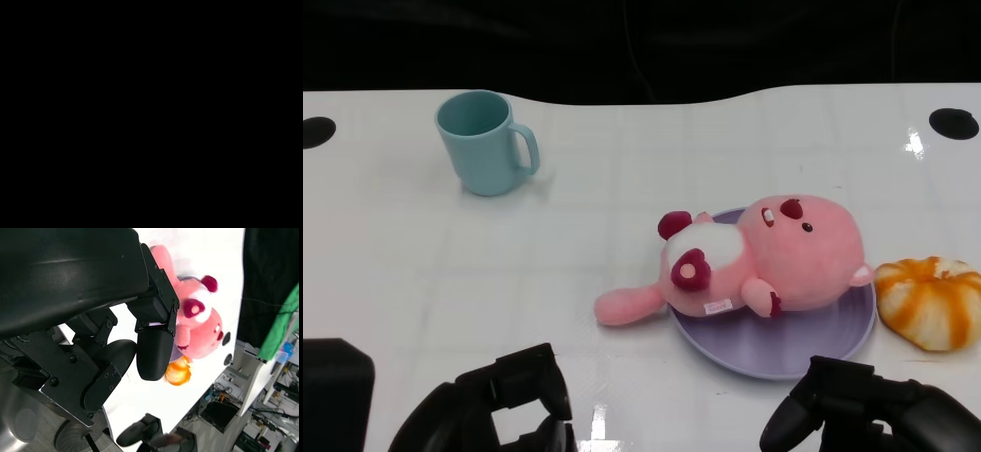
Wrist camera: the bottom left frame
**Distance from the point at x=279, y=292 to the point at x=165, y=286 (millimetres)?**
Approx. 826 mm.

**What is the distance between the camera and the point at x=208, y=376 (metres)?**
Approx. 0.704 m.

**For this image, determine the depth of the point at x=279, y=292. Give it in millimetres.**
Approx. 754 mm.

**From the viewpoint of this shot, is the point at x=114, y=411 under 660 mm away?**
Yes.

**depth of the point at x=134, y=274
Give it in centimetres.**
Approx. 8.1 cm.

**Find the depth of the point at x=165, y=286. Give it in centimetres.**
Approx. 12.6 cm.

